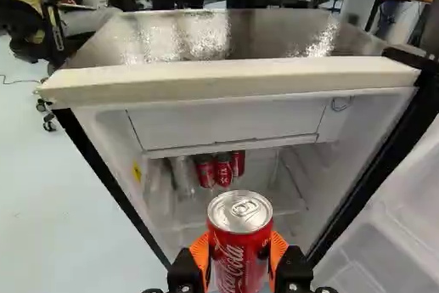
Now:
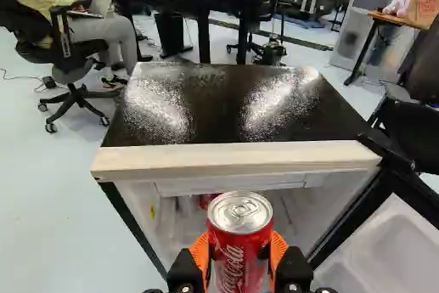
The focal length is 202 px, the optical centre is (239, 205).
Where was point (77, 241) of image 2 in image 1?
[76, 235]
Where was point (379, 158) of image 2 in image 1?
[417, 71]
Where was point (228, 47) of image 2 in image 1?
hidden
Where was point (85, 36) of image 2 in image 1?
[78, 29]
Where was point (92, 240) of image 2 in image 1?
[92, 234]
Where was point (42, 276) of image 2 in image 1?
[41, 272]
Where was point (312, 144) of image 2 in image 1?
[329, 60]
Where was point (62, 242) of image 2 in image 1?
[61, 237]
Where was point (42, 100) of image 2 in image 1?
[40, 100]
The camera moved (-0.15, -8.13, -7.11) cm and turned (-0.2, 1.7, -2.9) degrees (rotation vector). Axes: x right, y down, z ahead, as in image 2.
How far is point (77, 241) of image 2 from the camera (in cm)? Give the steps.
Same point in image 1: (76, 235)
Lens distortion: small
Without the rotation = (76, 235) rotated by (0.2, -1.7, 2.9) degrees = (65, 226)
Parallax in y = 226 − 241 = -15 px
Pixels from centre = 226 − 205 = 21 px
Depth = (focal length × move down − pixels from centre × move ahead) / parallax = (202 × (-8.13) − 21 × (-7.11)) / (-15) = (-1642.26 − (-149.31)) / (-15) = -1492.95 / (-15) = 99.5 cm
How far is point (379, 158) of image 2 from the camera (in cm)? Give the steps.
Same point in image 1: (417, 71)
Lens distortion: too large to triangulate
Estimated depth ≈ 32.4 cm
